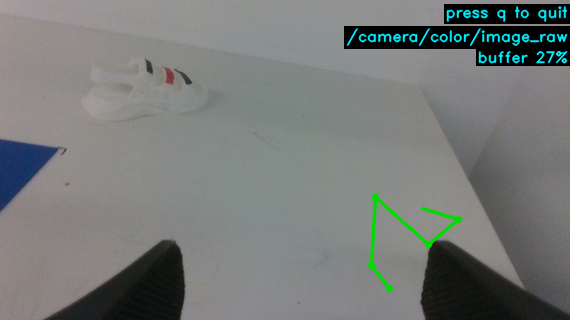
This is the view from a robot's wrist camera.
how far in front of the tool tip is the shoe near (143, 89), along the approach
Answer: Approx. 30.6 centimeters.
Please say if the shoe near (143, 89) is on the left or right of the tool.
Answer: Left.
